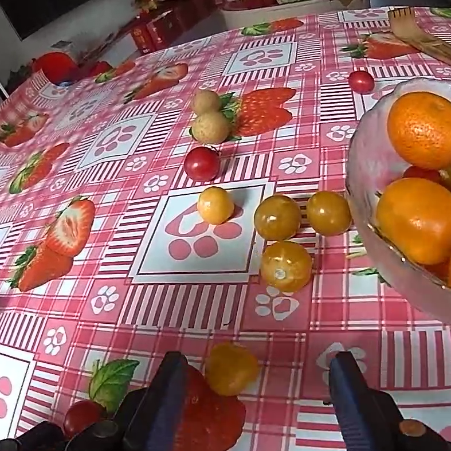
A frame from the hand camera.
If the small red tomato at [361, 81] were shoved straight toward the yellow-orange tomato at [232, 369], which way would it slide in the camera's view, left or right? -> left
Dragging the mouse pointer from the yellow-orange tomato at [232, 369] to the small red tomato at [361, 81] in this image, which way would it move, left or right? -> right
